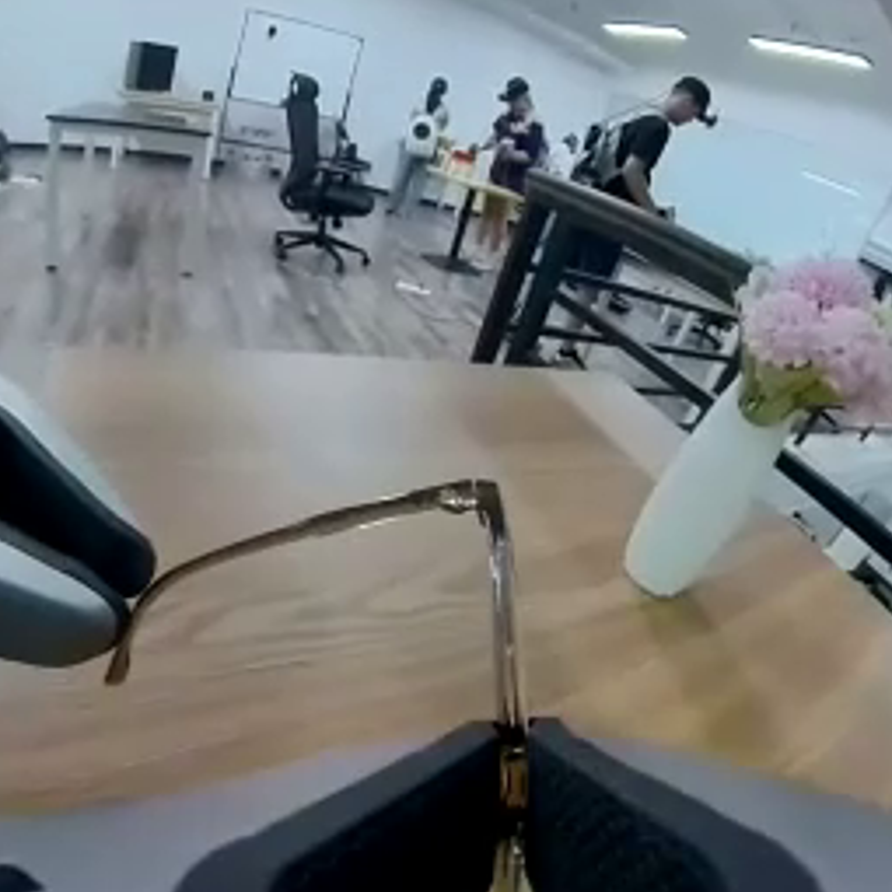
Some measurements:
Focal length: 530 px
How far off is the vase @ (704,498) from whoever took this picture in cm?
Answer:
Approx. 39.3 centimeters
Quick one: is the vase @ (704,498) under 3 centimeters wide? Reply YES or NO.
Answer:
NO
